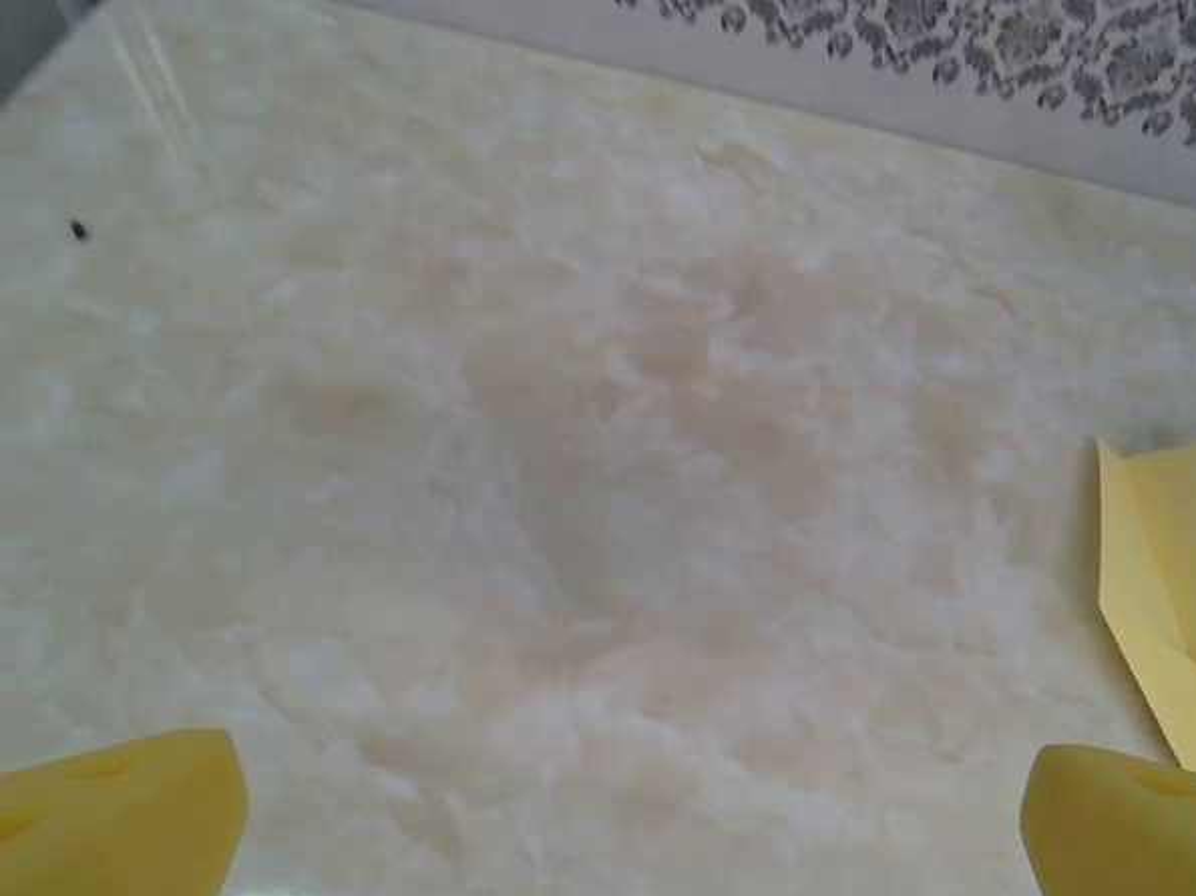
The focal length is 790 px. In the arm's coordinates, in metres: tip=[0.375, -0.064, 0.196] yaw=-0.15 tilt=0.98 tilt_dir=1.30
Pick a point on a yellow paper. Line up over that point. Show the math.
Yellow paper: at (1190, 517)
Spot straight below the gripper: (529, 876)
Offset right in the image: about 0.269 m
Offset up in the image: about 0.141 m
Image right, in the arm's axes = (cos(yaw), sin(yaw)) = (cos(-0.15), sin(-0.15)) = (0.989, -0.149)
Image up, in the arm's axes = (-sin(yaw), cos(yaw)) = (0.149, 0.989)
Move = offset right * image right + offset up * image up = 0.269 * (0.989, -0.149) + 0.141 * (0.149, 0.989) = (0.287, 0.099) m
New position = tip + move = (0.375, -0.064) + (0.287, 0.099) = (0.662, 0.035) m
Distance to move = sqrt(0.287^2 + 0.099^2) = 0.304 m
Lined up before moving (within 0.02 m)? 0.304 >= 0.02, so no
